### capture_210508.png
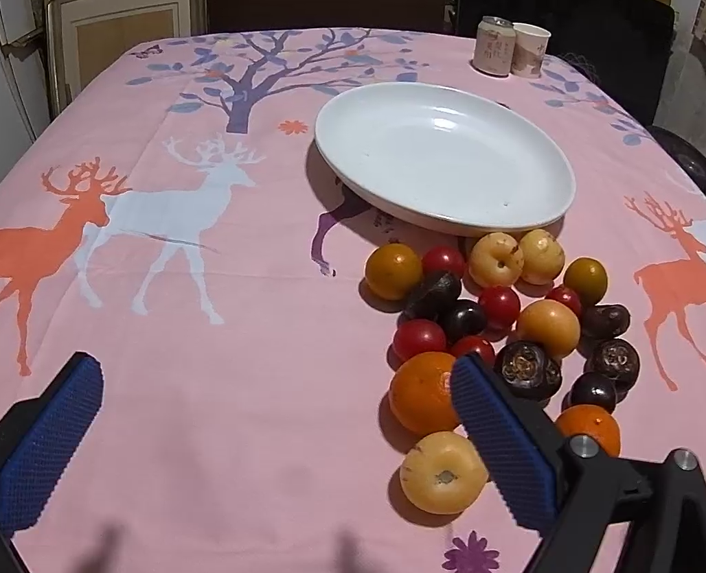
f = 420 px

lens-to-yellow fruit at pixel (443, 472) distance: 0.18 meters
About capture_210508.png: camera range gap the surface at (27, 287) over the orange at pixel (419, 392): 0.03 meters
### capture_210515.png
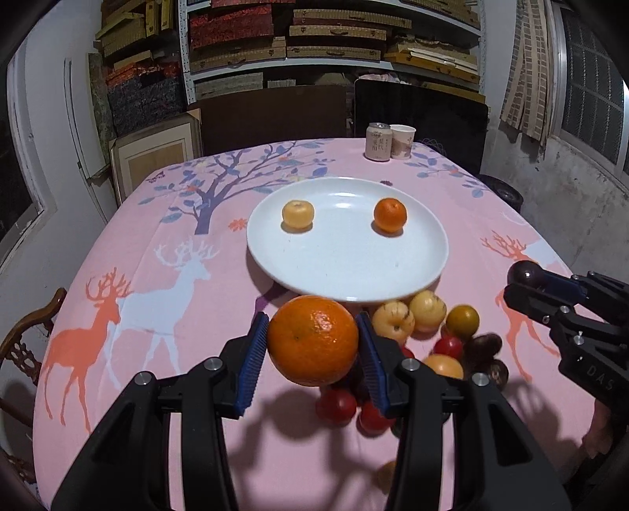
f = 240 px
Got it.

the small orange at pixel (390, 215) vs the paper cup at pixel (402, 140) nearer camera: The small orange
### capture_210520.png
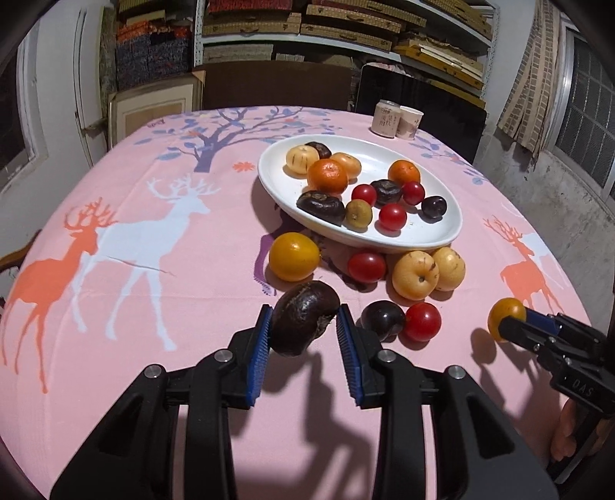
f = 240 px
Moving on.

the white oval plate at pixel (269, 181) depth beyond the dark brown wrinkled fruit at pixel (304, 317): 0.13 meters
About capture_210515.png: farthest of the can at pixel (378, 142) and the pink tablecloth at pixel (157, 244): The can
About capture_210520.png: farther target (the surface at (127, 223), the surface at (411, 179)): The surface at (411, 179)
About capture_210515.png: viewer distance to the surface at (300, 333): 0.10 meters
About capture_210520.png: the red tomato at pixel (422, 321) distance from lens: 0.15 meters
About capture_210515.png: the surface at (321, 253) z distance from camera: 0.30 meters
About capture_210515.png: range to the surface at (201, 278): 0.28 meters
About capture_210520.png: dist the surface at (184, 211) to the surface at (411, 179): 0.28 meters
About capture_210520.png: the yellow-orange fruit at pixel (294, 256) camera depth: 0.17 meters
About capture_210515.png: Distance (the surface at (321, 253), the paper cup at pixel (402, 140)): 0.42 meters
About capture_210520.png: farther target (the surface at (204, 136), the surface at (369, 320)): The surface at (204, 136)
